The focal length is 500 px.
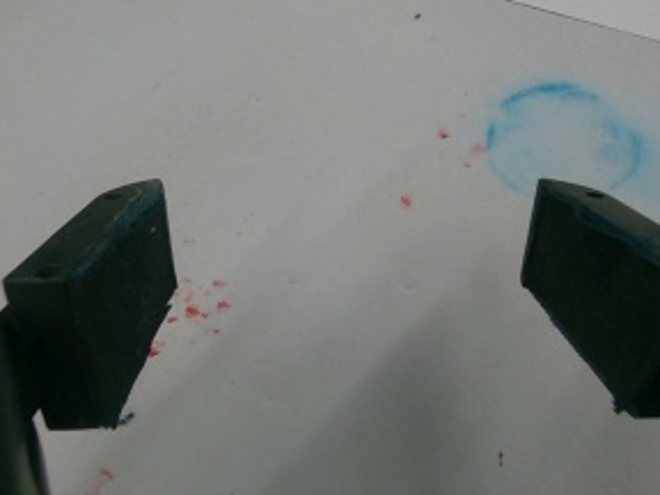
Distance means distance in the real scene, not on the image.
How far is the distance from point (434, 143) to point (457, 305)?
0.198 feet

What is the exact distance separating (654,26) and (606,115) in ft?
0.15

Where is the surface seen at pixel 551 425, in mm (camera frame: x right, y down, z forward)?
(54, 43, 121)

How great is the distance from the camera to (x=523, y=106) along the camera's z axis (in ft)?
0.56

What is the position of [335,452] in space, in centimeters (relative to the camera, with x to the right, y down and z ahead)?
(0.1, 5.3, 12.9)

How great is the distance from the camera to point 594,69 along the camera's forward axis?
171 mm

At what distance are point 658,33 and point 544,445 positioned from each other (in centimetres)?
14.7

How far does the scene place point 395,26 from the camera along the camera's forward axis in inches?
8.07

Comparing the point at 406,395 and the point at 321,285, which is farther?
the point at 321,285

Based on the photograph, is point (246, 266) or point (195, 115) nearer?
point (246, 266)

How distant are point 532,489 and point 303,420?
0.06 metres

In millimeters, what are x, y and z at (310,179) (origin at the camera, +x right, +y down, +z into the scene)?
(-7, -24, 175)

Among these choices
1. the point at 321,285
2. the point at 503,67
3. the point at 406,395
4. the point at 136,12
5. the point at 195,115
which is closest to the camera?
the point at 406,395

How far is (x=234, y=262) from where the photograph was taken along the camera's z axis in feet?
0.54

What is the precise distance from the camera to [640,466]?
4.44 inches

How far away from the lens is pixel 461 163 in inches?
6.46

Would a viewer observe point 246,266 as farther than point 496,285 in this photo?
Yes

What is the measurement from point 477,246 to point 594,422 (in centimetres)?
5.5

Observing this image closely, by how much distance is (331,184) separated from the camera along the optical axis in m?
0.17

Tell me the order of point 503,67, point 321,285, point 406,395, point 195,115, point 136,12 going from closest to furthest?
point 406,395 → point 321,285 → point 503,67 → point 195,115 → point 136,12

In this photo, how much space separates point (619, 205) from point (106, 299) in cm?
9.3

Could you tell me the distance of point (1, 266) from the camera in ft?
0.62

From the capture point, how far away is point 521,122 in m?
0.17
